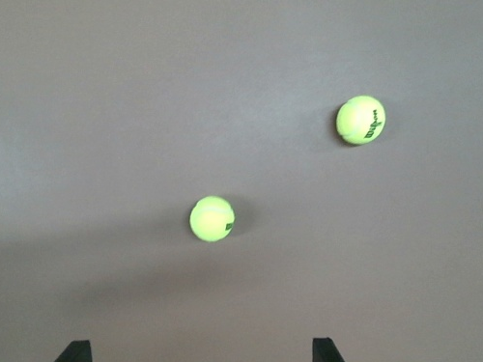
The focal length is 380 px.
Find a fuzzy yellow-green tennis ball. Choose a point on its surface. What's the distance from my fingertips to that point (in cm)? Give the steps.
Where the fingertips would meet: pixel (202, 346), depth ≈ 16.4 cm
Fuzzy yellow-green tennis ball: pixel (361, 117), depth ≈ 53.2 cm
Ahead = object depth − fingertip depth = 53.2 − 16.4 = 36.8 cm
Right of the fingertips ≈ 20.2 cm
Down from the fingertips ≈ -19.2 cm
Straight-line distance = √(ahead² + right² + down²) = √(36.8² + 20.2² + (-19.2)²) = 46.2 cm
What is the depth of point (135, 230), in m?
0.614
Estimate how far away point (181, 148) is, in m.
0.596
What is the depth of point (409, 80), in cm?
57.5
